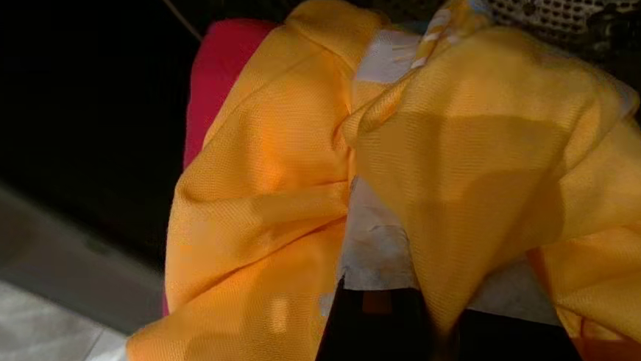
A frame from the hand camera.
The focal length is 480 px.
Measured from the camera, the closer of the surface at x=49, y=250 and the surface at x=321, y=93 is the surface at x=321, y=93.
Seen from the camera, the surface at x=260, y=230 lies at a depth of 113 millimeters.
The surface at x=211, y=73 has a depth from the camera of 131 millimeters.
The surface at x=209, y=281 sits 119 millimeters from the camera.
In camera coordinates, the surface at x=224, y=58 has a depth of 130 millimeters.
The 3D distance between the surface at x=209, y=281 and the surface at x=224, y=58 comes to 58 millimeters.
